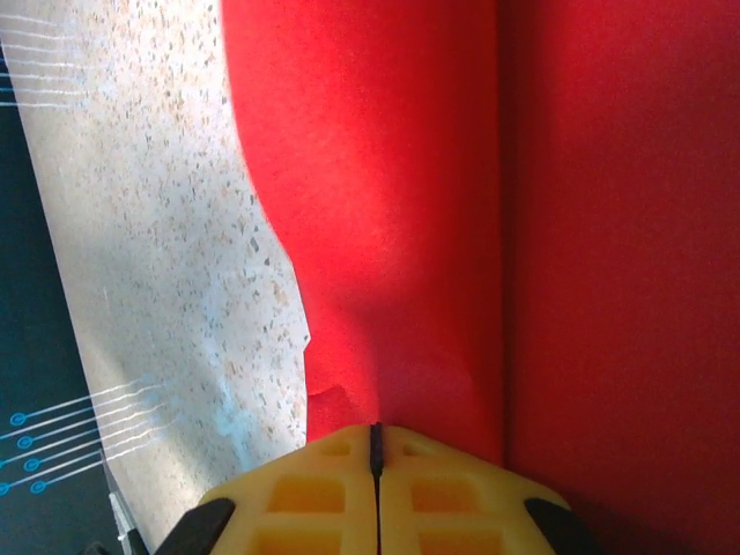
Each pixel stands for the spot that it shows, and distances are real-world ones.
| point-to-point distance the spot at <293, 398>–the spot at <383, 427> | 49 mm |
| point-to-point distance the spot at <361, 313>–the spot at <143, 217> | 168 mm |
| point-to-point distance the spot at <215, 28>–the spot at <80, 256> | 377 mm |
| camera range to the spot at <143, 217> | 212 mm |
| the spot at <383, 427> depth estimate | 88 mm |
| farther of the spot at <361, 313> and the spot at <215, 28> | the spot at <215, 28> |
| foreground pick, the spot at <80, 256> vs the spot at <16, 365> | the spot at <80, 256> |
